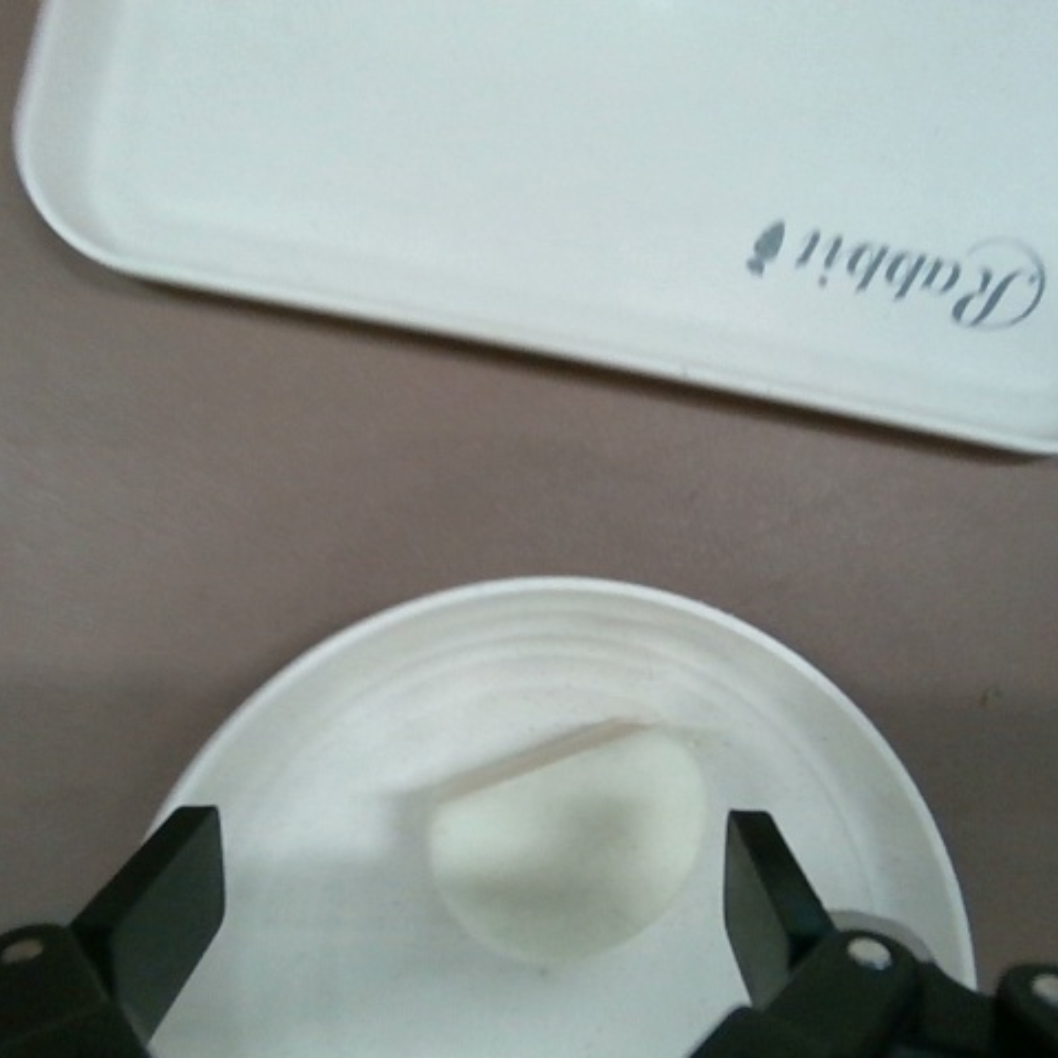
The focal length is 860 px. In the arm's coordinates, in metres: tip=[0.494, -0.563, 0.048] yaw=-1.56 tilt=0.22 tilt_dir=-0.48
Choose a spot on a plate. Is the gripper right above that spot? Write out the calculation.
Plate: at (303, 774)
Spot straight below the gripper: (469, 834)
Error right in the image ≈ -0.040 m
Error up in the image ≈ 0.010 m
Image right, in the arm's axes = (cos(yaw), sin(yaw)) = (cos(-1.56), sin(-1.56)) = (0.011, -1.000)
Image up, in the arm's axes = (-sin(yaw), cos(yaw)) = (1.000, 0.011)
Move = error right · image right + error up · image up = -0.040 · (0.011, -1.000) + 0.010 · (1.000, 0.011) = (0.010, 0.040) m
New position = tip + move = (0.494, -0.563) + (0.010, 0.040) = (0.504, -0.523) m
Length of the move = √(0.010² + 0.040²) = 0.041 m
Lined up (within 0.02 m)? 0.041 ≥ 0.02, so no
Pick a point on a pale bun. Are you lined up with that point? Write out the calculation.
Pale bun: at (565, 851)
Spot straight below the gripper: (469, 834)
Error right in the image ≈ 0.020 m
Error up in the image ≈ -0.005 m
Image right, in the arm's axes = (cos(yaw), sin(yaw)) = (cos(-1.56), sin(-1.56)) = (0.011, -1.000)
Image up, in the arm's axes = (-sin(yaw), cos(yaw)) = (1.000, 0.011)
Move = error right · image right + error up · image up = 0.020 · (0.011, -1.000) + (-0.005) · (1.000, 0.011) = (-0.005, -0.020) m
New position = tip + move = (0.494, -0.563) + (-0.005, -0.020) = (0.489, -0.583) m
Length of the move = √((-0.005)² + (-0.020)²) = 0.021 m
Lined up (within 0.02 m)? 0.021 ≥ 0.02, so no
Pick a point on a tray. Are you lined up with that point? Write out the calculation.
Tray: at (479, 179)
Spot straight below the gripper: (469, 834)
Error right in the image ≈ 0.006 m
Error up in the image ≈ 0.164 m
Image right, in the arm's axes = (cos(yaw), sin(yaw)) = (cos(-1.56), sin(-1.56)) = (0.011, -1.000)
Image up, in the arm's axes = (-sin(yaw), cos(yaw)) = (1.000, 0.011)
Move = error right · image right + error up · image up = 0.006 · (0.011, -1.000) + 0.164 · (1.000, 0.011) = (0.164, -0.004) m
New position = tip + move = (0.494, -0.563) + (0.164, -0.004) = (0.658, -0.567) m
Length of the move = √(0.164² + (-0.004)²) = 0.164 m
Lined up (within 0.02 m)? 0.164 ≥ 0.02, so no
